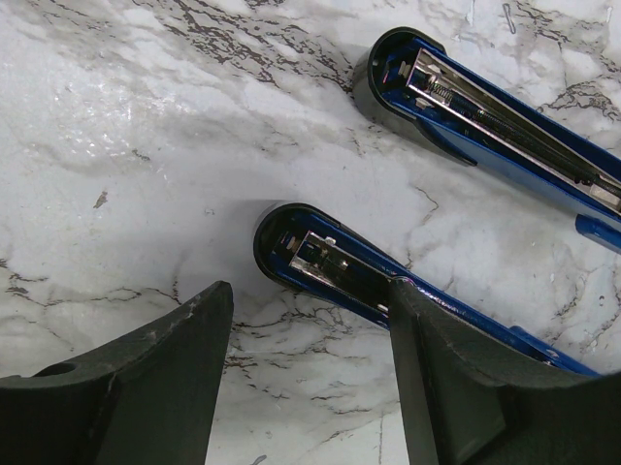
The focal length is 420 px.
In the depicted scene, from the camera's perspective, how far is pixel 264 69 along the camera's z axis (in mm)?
147

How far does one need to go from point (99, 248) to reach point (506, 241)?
16.8cm

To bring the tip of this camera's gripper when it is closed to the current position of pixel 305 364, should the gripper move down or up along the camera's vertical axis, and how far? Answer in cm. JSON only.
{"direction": "down", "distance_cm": 3.4}

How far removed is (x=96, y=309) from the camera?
0.484 ft

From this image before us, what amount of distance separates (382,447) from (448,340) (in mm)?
131

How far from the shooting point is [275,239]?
0.472ft

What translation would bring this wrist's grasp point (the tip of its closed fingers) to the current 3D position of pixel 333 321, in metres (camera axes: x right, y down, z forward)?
(0.009, 0.016, 0.024)

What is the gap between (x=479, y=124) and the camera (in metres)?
0.146

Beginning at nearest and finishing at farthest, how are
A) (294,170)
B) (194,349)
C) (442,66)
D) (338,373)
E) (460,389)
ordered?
(460,389)
(194,349)
(442,66)
(294,170)
(338,373)

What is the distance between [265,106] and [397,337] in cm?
9.1

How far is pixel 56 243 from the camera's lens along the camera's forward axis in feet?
0.460

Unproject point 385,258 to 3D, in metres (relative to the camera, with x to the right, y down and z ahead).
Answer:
(0.028, 0.009, 0.153)

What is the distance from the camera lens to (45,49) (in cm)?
13.0

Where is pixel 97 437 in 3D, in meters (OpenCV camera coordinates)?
(-0.031, 0.030, 0.062)

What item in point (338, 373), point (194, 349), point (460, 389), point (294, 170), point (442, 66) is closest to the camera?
point (460, 389)

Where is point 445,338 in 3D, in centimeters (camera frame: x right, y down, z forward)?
(3.0, 2.3, 9.0)

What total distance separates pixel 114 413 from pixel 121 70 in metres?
0.110

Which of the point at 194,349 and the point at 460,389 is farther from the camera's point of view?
the point at 194,349

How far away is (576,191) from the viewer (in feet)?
0.541

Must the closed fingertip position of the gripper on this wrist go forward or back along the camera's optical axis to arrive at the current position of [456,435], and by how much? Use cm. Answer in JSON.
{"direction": "back", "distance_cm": 7.7}

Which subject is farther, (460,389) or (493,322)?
(493,322)

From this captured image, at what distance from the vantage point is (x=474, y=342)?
8.7 centimetres

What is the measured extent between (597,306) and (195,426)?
0.701 ft

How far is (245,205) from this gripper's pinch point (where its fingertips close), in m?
0.039

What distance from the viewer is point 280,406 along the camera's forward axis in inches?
6.86

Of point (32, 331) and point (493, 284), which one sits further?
point (493, 284)

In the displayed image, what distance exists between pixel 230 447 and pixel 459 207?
0.456 ft
